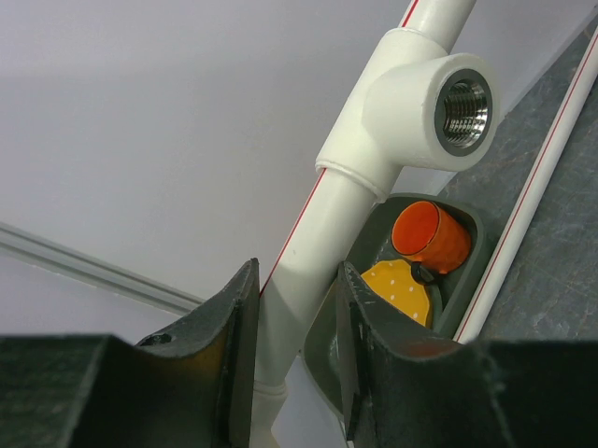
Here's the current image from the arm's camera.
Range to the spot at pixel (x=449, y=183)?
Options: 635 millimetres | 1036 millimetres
635 millimetres
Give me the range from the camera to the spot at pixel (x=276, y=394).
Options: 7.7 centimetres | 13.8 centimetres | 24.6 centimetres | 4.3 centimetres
13.8 centimetres
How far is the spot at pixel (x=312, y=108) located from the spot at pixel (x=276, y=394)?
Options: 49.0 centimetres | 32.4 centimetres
49.0 centimetres
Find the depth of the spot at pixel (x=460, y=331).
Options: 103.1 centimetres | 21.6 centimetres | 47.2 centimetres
47.2 centimetres
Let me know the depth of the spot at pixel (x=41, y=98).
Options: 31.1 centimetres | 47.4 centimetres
47.4 centimetres
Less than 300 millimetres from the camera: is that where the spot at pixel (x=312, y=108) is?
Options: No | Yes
No
